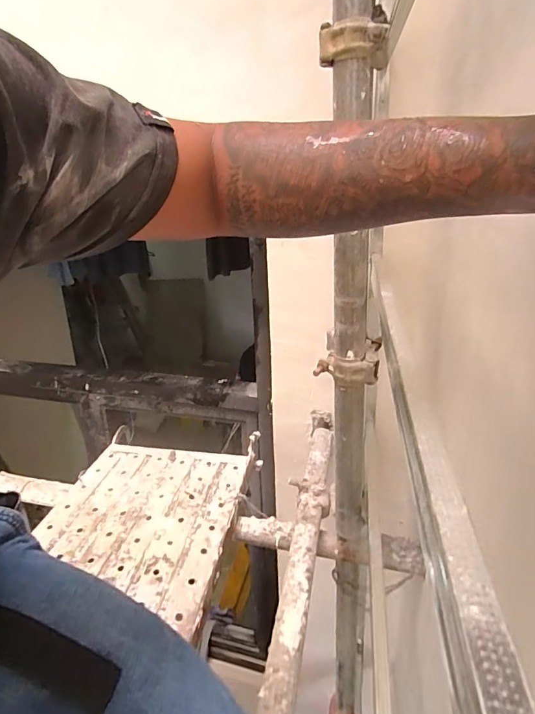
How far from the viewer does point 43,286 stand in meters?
1.956

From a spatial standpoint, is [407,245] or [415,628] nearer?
[407,245]

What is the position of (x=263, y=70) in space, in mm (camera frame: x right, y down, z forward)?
(-9, -639, 786)

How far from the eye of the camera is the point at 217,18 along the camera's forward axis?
0.749 meters

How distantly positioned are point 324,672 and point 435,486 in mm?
1478

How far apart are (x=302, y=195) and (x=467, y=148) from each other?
9.7 cm

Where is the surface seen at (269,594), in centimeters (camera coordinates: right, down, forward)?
(-0.8, 75.3, 152.9)

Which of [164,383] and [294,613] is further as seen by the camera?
[164,383]

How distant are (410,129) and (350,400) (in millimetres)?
513

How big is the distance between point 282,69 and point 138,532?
1003 mm

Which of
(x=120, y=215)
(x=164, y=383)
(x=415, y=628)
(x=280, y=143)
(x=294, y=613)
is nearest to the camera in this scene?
(x=120, y=215)

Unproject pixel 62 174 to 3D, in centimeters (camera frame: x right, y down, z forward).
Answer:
(-11.0, -10.0, 19.3)

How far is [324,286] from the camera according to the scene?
0.879 meters

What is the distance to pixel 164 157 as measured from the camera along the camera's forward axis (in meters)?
0.238

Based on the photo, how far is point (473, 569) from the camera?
0.740 feet

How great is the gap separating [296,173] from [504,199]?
0.395 ft

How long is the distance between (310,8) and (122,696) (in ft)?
3.153

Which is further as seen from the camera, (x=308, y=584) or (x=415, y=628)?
(x=415, y=628)

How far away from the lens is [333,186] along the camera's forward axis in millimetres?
247

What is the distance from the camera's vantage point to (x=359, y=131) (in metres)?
0.241

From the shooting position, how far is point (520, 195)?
20.9 cm

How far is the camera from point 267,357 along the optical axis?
1.057 meters

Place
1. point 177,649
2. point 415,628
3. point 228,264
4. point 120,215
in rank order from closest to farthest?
1. point 120,215
2. point 177,649
3. point 415,628
4. point 228,264
